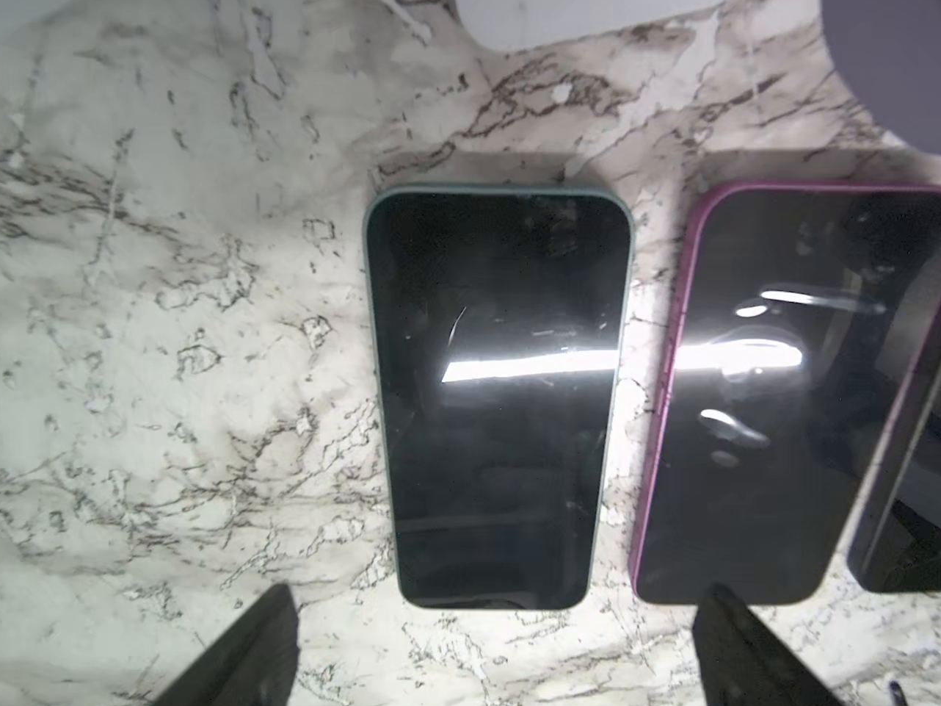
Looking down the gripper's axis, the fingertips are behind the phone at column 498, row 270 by 2.5 inches.
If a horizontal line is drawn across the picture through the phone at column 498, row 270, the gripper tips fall below it.
